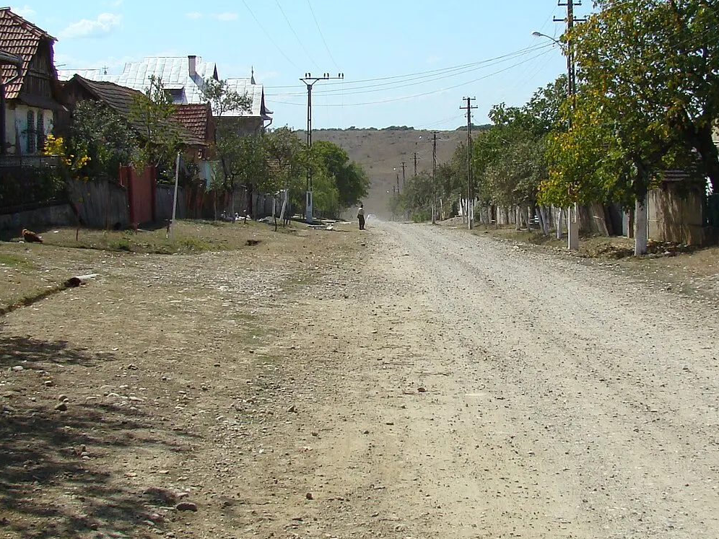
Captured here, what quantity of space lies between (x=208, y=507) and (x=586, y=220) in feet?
118

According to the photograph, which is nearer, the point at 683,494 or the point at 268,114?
the point at 683,494

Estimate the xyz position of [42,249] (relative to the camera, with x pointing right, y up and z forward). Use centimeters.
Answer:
(-626, 42, 2024)

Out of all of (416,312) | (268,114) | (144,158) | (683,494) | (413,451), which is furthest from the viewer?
(268,114)

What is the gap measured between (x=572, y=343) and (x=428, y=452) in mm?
5324

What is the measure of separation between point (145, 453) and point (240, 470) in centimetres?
74

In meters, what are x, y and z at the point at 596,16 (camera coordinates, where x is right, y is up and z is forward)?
(6.96, 7.44, 29.03)

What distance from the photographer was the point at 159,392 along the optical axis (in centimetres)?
950

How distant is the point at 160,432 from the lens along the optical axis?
8139 millimetres

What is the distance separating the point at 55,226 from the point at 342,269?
767 cm

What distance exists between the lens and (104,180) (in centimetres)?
3079

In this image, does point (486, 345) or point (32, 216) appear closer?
point (486, 345)

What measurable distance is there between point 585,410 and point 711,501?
102 inches

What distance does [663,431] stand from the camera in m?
8.18

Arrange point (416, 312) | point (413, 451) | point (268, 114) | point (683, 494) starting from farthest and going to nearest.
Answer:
point (268, 114) > point (416, 312) > point (413, 451) > point (683, 494)

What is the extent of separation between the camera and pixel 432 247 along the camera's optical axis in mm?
36926

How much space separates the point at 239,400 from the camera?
9.48 meters

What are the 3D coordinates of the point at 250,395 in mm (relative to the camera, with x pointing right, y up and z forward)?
(-1027, -1193, 9721)

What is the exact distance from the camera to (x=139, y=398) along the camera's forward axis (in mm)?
9234

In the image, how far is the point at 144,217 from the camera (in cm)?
3691

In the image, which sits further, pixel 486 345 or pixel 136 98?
pixel 136 98

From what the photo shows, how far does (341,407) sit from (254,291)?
30.2ft

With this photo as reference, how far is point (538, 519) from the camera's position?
6.25m
